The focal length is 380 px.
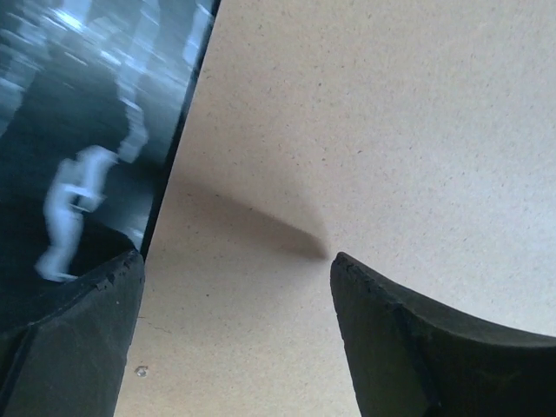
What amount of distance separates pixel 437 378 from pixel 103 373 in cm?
8.6

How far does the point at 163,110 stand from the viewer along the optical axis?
12.5 centimetres

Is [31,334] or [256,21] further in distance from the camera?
[256,21]

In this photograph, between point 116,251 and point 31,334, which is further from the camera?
point 116,251

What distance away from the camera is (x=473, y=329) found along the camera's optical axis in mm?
76

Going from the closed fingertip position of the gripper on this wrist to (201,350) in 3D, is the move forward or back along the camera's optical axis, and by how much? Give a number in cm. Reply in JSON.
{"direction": "forward", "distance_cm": 2.1}

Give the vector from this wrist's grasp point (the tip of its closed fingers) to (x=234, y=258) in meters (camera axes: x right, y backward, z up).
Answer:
(-0.002, -0.014, -0.003)

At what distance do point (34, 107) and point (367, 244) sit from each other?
5.68 inches

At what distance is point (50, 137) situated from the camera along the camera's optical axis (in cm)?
10.9

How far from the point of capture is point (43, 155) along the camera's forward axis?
4.30 inches

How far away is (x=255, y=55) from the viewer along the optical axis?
13.4 cm

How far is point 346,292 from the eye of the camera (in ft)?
0.423

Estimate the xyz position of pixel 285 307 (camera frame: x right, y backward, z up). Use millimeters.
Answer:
(3, -174, -46)

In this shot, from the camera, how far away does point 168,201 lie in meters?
0.137

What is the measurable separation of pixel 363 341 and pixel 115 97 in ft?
0.348

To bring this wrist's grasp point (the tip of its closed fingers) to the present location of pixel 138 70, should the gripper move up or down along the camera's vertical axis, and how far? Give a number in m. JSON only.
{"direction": "up", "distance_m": 0.063}

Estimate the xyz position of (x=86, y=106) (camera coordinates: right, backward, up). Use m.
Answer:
(-0.059, -0.111, 0.032)

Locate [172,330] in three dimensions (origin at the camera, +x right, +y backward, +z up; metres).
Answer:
(-0.046, -0.159, -0.053)

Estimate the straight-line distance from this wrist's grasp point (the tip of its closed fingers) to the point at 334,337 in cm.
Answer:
7.2

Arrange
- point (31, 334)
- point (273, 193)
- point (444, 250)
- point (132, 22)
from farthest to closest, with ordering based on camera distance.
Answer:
point (444, 250)
point (273, 193)
point (132, 22)
point (31, 334)

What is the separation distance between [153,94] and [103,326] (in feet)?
0.243

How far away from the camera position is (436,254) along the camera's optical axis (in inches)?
7.78

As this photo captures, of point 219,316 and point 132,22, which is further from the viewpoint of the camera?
point 219,316

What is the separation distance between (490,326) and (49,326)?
0.299 ft

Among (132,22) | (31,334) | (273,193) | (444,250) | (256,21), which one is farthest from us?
(444,250)

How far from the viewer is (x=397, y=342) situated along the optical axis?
0.088 m

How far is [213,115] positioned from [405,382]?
0.101 m
